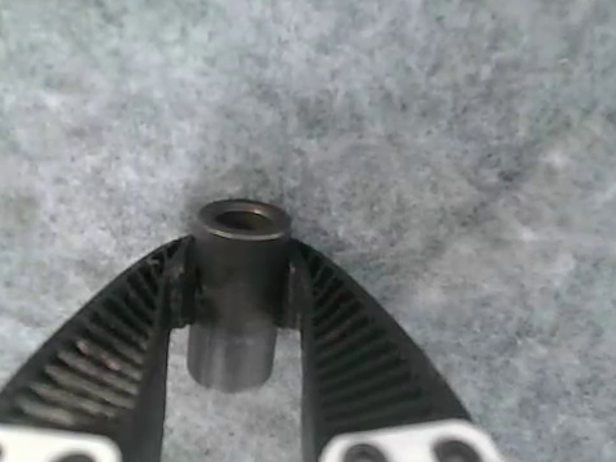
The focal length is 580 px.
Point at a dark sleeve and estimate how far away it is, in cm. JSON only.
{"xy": [234, 315], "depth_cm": 11.0}
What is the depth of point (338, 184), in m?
0.117
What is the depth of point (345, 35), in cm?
10.7
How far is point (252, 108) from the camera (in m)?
0.112
